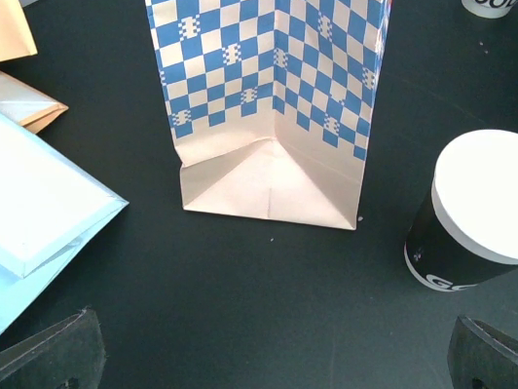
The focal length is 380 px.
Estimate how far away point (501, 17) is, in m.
0.470
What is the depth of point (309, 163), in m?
0.290
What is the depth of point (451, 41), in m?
0.449
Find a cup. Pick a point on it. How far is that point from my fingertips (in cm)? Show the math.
Where the fingertips would meet: at (277, 338), depth ≈ 9.6 cm
Cup: at (503, 206), depth ≈ 22.0 cm
Ahead = object depth - fingertip depth = 22.0 - 9.6 = 12.4 cm
Right of the fingertips ≈ 13.2 cm
Down from the fingertips ≈ -3.3 cm
Straight-line distance = sqrt(ahead^2 + right^2 + down^2) = sqrt(12.4^2 + 13.2^2 + (-3.3)^2) = 18.4 cm
